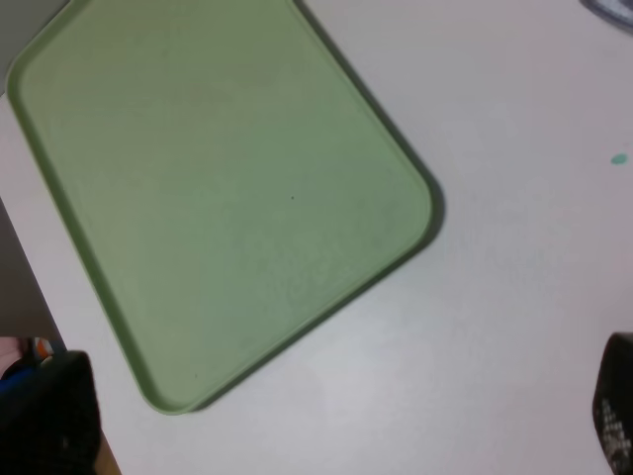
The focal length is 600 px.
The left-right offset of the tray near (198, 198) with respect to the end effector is 0.100 m to the left.
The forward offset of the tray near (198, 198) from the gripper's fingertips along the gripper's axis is 0.351 m.
